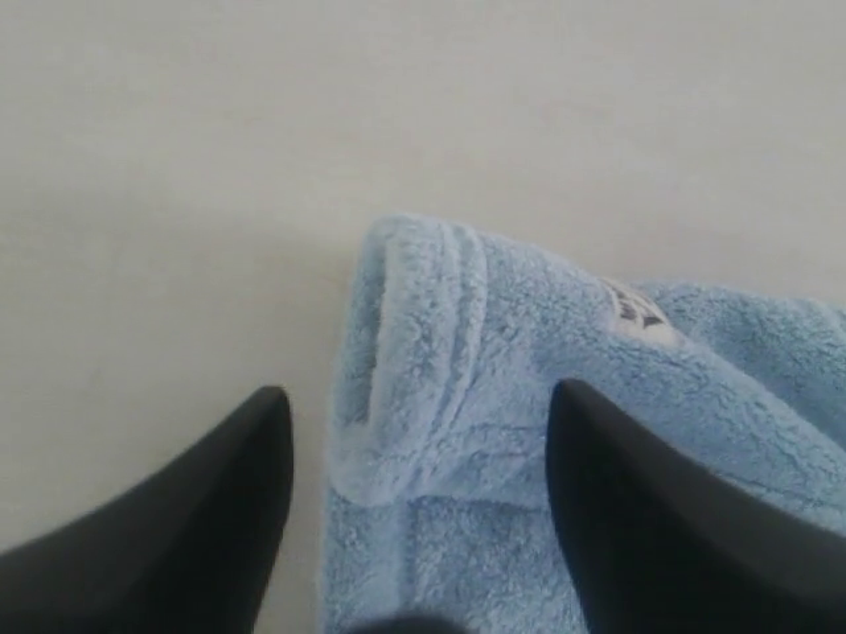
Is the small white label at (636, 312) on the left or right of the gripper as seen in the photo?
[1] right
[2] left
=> 1
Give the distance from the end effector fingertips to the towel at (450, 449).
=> 2.3 cm
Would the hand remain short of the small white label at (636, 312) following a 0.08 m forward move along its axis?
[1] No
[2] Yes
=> 1
